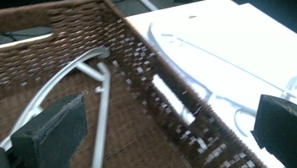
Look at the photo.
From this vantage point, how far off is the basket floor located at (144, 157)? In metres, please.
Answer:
0.256 m.
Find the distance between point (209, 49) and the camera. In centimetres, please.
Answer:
45.3 cm.
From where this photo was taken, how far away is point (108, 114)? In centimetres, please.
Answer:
28.9 cm.
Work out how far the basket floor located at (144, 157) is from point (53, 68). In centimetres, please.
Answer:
21.6 cm.
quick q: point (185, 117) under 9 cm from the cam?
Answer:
No.
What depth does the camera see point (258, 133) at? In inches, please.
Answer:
3.3 in.
